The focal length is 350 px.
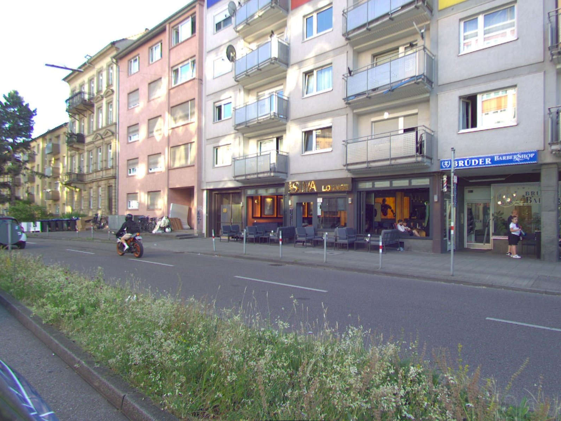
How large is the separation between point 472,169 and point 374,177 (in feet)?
12.6

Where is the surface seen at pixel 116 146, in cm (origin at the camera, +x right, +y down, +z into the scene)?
(-1498, -567, 3279)

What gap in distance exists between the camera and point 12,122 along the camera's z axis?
41625mm

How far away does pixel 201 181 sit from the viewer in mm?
23581

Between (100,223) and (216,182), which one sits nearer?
(216,182)

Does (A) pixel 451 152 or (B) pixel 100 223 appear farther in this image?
(B) pixel 100 223

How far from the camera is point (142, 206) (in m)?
29.4

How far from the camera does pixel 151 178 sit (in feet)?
93.1

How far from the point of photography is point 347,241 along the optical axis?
564 inches

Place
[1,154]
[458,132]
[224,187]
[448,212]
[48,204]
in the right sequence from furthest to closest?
[48,204] > [1,154] > [224,187] > [448,212] > [458,132]

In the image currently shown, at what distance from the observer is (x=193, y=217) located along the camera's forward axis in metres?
27.0

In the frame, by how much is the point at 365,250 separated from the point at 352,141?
4791 millimetres

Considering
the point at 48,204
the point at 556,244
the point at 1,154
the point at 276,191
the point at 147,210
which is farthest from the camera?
the point at 48,204

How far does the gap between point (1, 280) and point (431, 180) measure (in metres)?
13.3

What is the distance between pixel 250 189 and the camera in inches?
809

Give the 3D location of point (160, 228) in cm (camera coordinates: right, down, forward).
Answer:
(-838, 122, 2494)

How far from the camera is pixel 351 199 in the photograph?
15.7m

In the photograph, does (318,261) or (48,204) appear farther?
(48,204)

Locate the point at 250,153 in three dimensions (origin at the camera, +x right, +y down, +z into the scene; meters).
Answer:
(-1.77, -3.31, 20.99)

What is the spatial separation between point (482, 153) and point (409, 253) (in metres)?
4.34

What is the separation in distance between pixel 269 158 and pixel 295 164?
4.45ft

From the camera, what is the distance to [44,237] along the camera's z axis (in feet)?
88.9

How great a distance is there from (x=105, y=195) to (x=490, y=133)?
1287 inches
